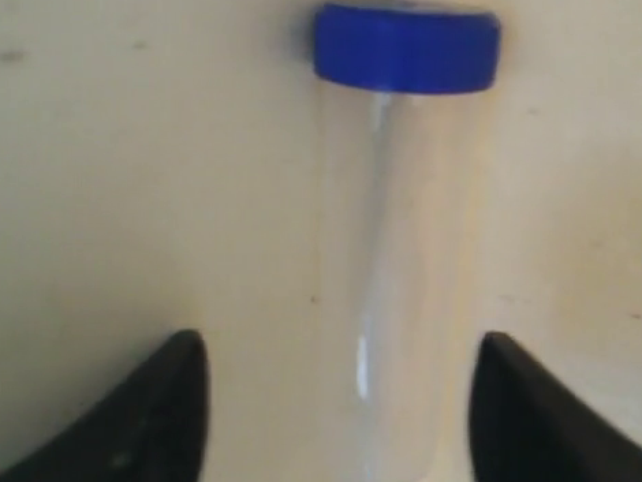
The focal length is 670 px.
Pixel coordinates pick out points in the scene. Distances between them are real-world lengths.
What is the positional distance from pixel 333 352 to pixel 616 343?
0.212 ft

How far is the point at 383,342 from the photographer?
0.459ft

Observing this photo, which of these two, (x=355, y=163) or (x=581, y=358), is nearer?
(x=355, y=163)

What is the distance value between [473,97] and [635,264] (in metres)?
0.054

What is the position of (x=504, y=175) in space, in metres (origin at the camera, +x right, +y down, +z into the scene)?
(0.036, -0.013, 0.131)

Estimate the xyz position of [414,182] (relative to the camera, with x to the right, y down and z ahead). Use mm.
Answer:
(18, -11, 128)

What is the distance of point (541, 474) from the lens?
0.287 feet

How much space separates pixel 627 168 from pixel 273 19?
76mm

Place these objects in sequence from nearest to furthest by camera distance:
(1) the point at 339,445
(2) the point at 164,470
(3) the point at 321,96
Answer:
(2) the point at 164,470
(3) the point at 321,96
(1) the point at 339,445

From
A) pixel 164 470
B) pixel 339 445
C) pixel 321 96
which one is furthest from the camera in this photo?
pixel 339 445

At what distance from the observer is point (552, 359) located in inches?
5.93

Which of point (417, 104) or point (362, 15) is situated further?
point (417, 104)

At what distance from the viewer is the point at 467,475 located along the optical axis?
0.508 feet

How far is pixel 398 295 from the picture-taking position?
13.6 cm

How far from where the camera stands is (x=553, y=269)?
14.2 centimetres

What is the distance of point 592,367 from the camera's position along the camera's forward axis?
0.501 ft

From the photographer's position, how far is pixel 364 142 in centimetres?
12.3

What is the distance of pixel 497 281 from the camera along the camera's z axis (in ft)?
0.460

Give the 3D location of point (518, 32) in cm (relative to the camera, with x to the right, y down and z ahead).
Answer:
(3.6, -3.8, 12.0)

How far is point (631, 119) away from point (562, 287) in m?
0.038

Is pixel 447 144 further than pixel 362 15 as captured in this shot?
Yes

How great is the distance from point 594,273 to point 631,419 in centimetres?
4.1

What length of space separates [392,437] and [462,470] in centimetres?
1.9
